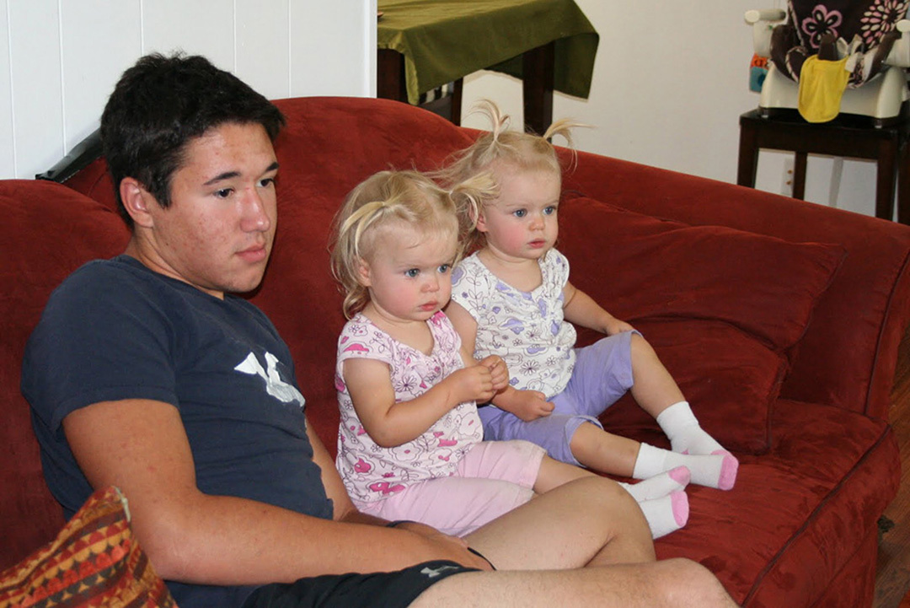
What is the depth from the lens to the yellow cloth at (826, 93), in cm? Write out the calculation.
Edge pixels: (817, 55), (817, 123)
True size across the view ≈ 24.9 cm
Apparent size = 123 - 55 = 68 px
Focal length ≈ 1060 px
Depth = focal length × true size / apparent size = 1060 × 24.9 / 68 = 388.1 cm
